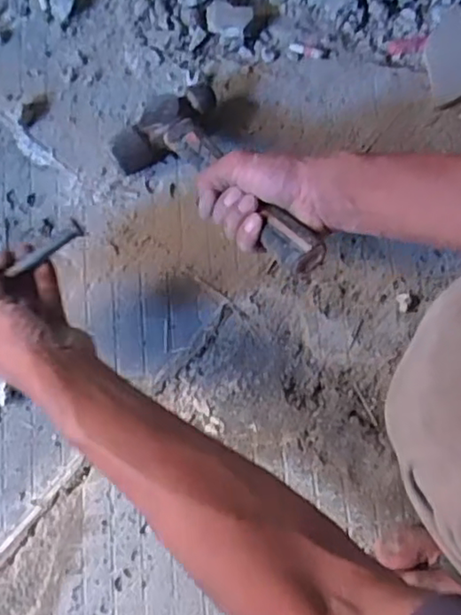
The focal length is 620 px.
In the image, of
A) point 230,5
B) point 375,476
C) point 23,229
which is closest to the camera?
point 375,476

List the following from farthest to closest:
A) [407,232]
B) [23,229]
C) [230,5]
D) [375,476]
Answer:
[230,5]
[23,229]
[375,476]
[407,232]

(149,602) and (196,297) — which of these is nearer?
(149,602)

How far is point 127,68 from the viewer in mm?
675

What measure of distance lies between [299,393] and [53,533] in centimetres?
25.3

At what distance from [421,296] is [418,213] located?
0.473 ft

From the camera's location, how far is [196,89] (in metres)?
0.623

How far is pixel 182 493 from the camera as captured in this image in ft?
1.190

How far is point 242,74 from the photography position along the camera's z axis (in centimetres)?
67.4

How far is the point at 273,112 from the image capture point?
0.661 metres

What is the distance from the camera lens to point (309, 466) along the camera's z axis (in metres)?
0.549

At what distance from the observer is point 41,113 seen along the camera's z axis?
0.659m

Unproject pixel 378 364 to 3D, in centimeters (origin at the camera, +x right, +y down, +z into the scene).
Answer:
(14.0, 5.5, 57.9)

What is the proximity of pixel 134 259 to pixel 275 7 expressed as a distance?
1.085 ft

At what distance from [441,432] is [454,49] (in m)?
0.609

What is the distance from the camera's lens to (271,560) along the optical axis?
0.332 meters

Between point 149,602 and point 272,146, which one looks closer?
point 149,602

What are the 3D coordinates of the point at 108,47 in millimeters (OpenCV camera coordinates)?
(-127, -269, 683)

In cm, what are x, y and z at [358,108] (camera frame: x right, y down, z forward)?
(13.3, -20.3, 66.5)

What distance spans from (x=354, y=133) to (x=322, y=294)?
17.6cm

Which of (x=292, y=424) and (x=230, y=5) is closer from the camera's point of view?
(x=292, y=424)

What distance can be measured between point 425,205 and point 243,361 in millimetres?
218

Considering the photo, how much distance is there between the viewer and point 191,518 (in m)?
0.351
